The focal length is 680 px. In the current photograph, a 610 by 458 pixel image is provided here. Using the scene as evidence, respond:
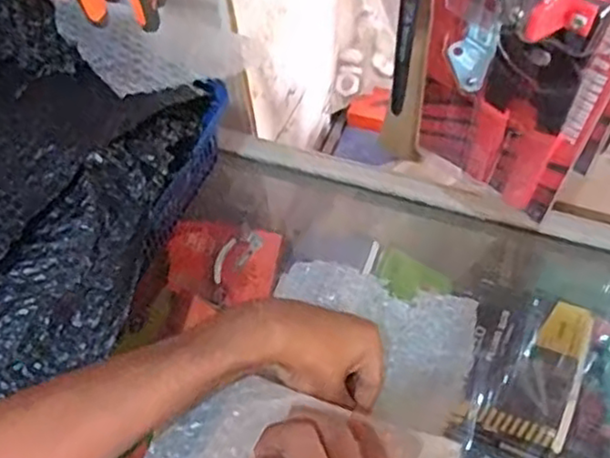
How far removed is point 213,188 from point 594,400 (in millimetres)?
469

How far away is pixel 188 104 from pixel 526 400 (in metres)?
0.41

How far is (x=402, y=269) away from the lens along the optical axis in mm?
756

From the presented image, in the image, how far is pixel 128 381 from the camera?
38.9 cm

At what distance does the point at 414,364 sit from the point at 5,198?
328mm

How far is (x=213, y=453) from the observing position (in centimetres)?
43.1

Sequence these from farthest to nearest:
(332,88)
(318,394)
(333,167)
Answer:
(332,88), (333,167), (318,394)

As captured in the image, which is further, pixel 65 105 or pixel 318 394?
pixel 65 105

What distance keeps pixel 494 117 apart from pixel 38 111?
0.33 metres

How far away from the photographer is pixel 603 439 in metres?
0.63

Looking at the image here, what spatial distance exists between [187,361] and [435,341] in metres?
0.23

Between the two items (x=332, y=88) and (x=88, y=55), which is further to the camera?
(x=332, y=88)

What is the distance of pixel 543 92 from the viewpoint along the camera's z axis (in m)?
0.34

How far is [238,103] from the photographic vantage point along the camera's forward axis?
0.71m

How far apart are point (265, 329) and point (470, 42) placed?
0.672 feet

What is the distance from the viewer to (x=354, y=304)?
1.862 feet

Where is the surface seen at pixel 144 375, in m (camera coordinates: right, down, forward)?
(-0.093, 0.085, 0.392)

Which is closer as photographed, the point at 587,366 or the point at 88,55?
the point at 88,55

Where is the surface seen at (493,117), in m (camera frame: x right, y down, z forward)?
(0.108, -0.064, 0.389)

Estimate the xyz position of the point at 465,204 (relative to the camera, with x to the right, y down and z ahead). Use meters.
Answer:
(0.147, -0.022, 0.620)

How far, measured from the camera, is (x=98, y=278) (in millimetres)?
480

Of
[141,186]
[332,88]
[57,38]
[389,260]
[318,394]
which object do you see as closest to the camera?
[318,394]

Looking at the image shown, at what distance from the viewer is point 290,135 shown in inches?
34.35
